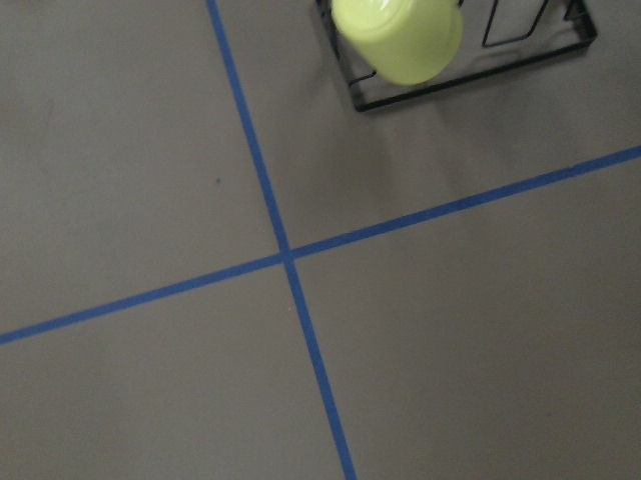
1. What's the depth of the surface at (566, 59) in this frame, in centimeters?
42.6 centimeters.
2. What's the camera depth reading for the surface at (128, 330), in centimeters?
44.4 centimeters.
3. Say the depth of the surface at (356, 110). (in centimeters)
44.3 centimeters.
